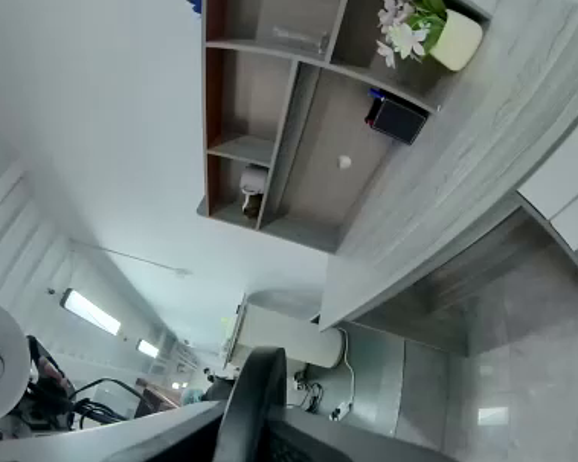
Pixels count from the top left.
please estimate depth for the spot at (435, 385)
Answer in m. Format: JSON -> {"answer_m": 0.85}
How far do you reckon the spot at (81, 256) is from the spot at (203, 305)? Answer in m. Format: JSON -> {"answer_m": 1.61}
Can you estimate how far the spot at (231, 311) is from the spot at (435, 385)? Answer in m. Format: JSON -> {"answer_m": 1.93}
